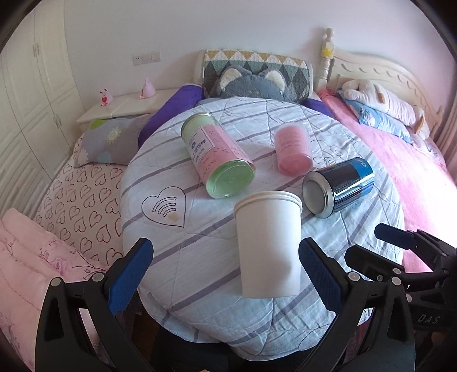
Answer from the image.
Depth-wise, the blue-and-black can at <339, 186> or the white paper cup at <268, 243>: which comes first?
white paper cup
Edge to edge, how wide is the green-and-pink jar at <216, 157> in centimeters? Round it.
6
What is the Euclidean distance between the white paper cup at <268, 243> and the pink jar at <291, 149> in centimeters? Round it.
15
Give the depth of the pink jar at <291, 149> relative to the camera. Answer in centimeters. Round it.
24
